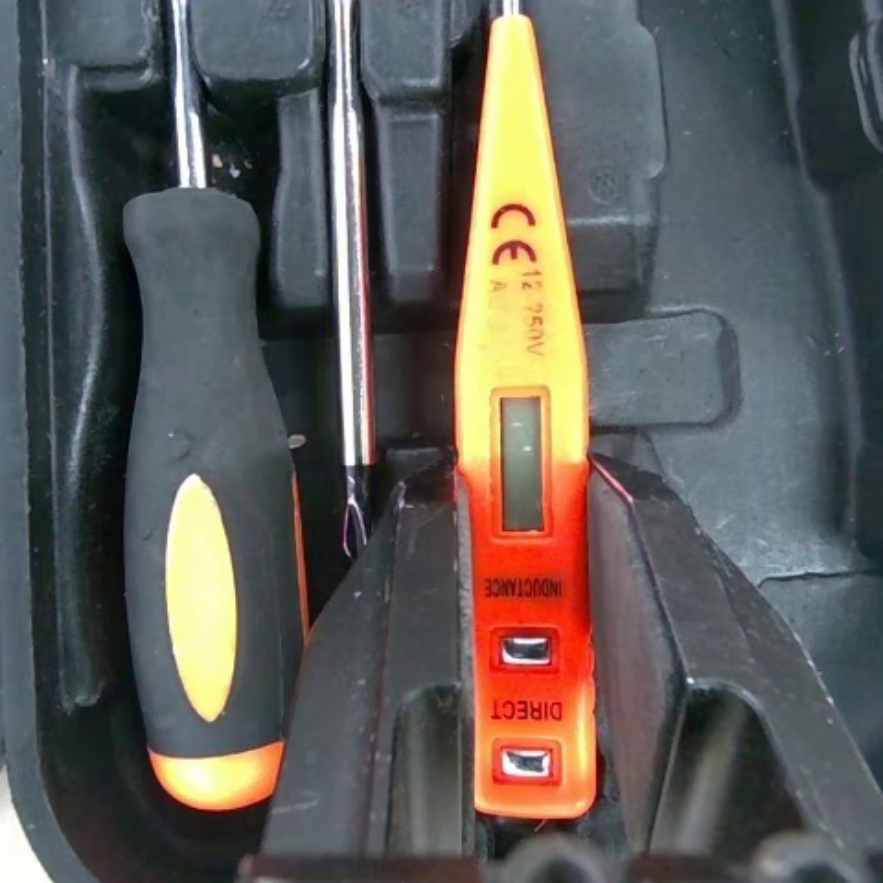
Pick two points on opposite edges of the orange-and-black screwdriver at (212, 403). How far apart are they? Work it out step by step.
Actual size: about 1.8 cm
Edges: (135, 410), (276, 398)
Size in the image = sqrt((276 - 135)^2 + (410 - 398)^2) = 142 px
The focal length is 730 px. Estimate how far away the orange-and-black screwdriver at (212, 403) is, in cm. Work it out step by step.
Distance = focal length * actual size / size in the image = 730 * 1.8 / 142 = 9.3 cm
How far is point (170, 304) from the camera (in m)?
0.097
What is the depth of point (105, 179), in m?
0.100
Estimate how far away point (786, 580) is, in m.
0.116
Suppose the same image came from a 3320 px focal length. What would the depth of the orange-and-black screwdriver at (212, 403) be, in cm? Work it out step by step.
Distance = focal length * actual size / size in the image = 3320 * 1.8 / 142 = 42.1 cm
